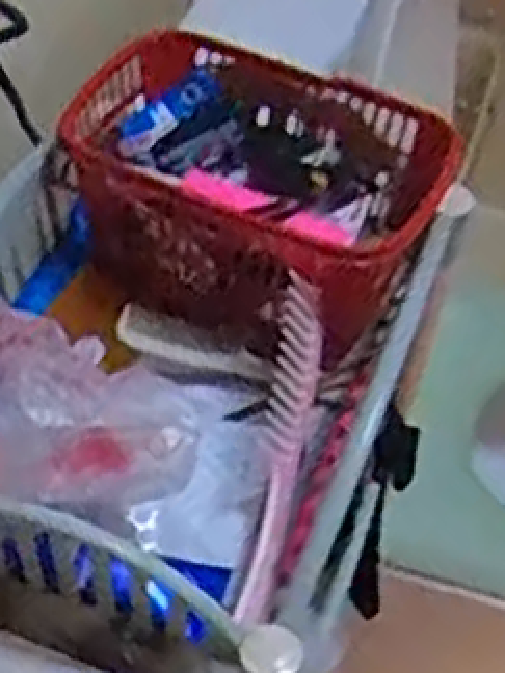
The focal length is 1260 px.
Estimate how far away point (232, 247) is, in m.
0.725
